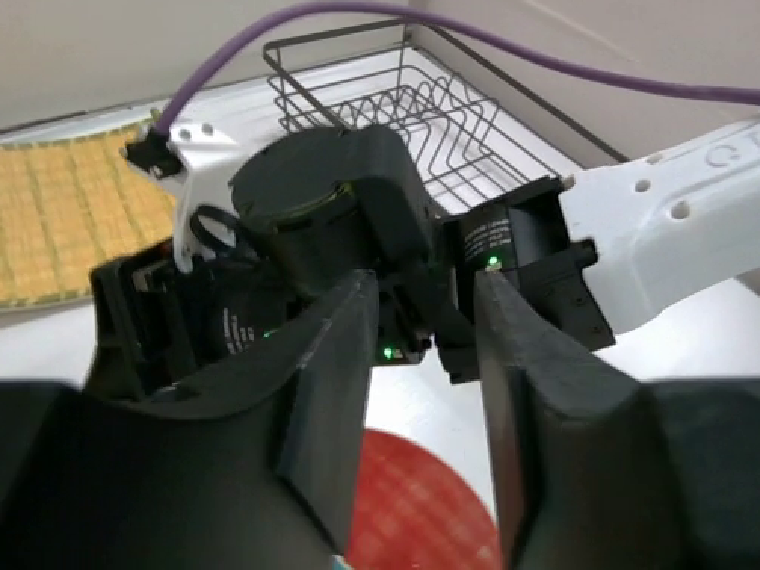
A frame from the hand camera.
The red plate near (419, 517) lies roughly 0.32 metres from the fingertips.
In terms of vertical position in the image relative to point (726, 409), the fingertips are further up.
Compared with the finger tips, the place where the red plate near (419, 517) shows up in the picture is lower.
